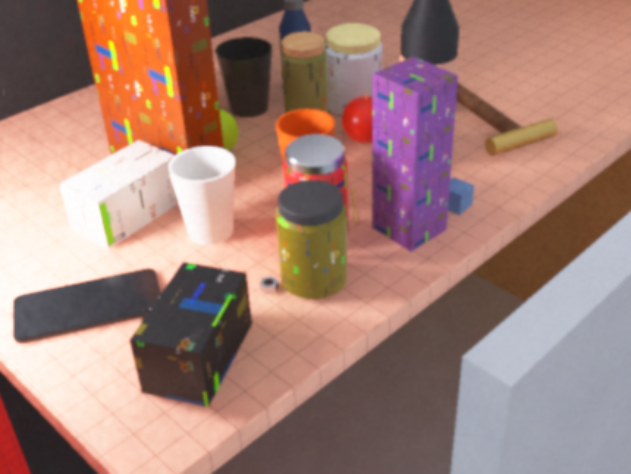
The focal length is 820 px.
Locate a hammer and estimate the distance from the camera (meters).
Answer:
[504, 125], 1.181 meters

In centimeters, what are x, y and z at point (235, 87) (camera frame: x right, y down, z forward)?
(-11.9, -22.4, 122.9)

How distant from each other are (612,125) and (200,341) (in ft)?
2.464

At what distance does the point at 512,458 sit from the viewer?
0.991 ft

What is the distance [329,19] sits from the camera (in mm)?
1557

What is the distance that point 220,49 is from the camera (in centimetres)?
124.3

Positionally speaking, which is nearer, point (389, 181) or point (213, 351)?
point (213, 351)

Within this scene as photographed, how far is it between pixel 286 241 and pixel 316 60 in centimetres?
33.5

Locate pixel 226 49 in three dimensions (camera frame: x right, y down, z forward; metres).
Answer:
(-0.135, -0.287, 1.255)

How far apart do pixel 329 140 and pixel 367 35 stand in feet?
1.018

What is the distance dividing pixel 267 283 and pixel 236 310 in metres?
0.110

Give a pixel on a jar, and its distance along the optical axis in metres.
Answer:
(311, 238), 0.867 metres

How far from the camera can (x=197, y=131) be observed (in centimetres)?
103.6

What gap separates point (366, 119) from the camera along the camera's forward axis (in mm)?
1148

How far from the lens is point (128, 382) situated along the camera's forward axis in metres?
0.839

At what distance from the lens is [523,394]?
0.919ft

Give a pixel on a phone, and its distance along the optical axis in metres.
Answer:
(84,305), 0.921 metres

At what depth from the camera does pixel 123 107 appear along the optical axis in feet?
3.608
